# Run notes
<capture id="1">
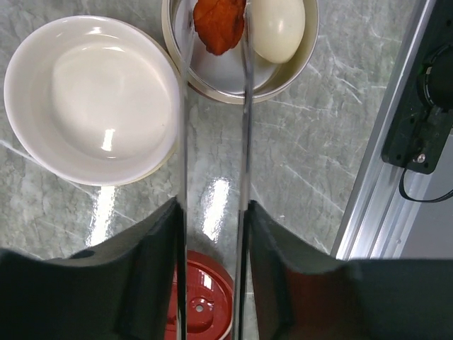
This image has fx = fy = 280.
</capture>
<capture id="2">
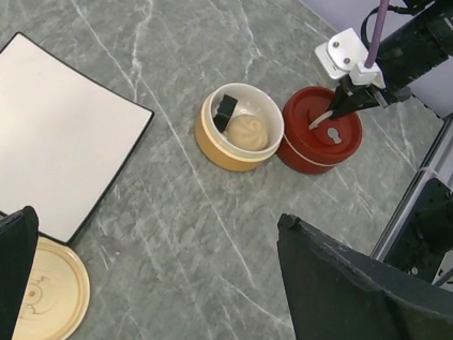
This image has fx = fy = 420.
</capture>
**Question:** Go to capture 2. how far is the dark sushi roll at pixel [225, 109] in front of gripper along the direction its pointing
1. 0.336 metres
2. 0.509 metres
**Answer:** 1. 0.336 metres

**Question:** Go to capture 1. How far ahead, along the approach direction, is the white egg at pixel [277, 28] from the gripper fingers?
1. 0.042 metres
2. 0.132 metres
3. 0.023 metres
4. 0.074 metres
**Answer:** 2. 0.132 metres

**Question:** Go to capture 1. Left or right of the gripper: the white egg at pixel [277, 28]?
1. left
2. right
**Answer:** 2. right

